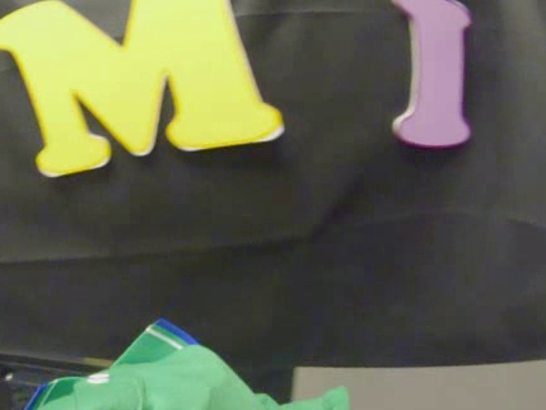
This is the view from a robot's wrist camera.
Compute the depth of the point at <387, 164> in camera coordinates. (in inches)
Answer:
23.2 in
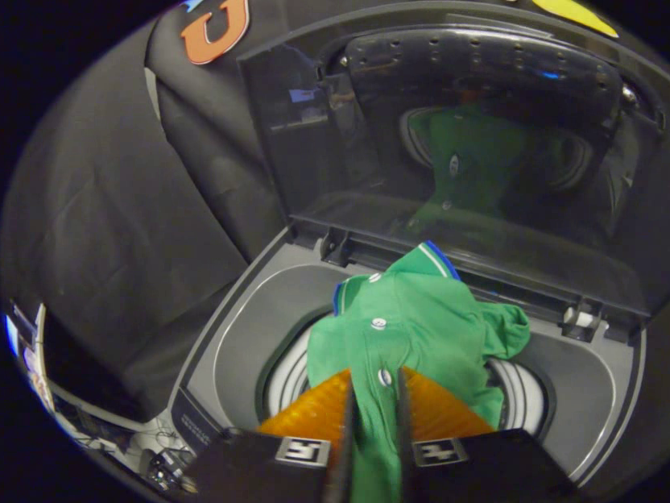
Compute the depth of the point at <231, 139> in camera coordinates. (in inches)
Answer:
25.8 in
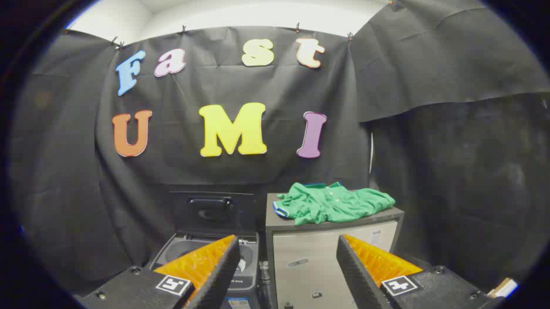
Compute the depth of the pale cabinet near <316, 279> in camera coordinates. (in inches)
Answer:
16.0 in
